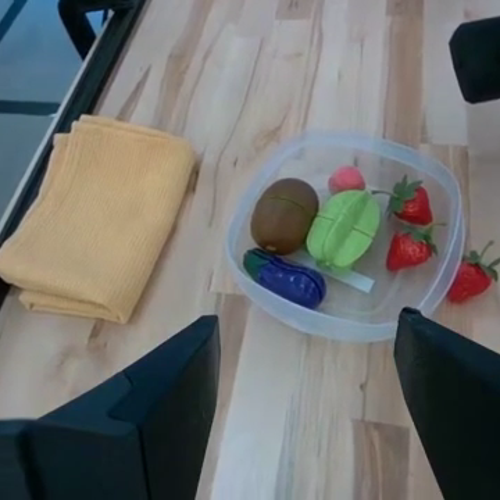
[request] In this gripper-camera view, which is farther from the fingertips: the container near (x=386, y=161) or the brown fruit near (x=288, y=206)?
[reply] container
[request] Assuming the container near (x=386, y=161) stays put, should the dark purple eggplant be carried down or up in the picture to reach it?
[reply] up
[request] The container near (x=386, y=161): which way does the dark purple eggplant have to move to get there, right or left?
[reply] right
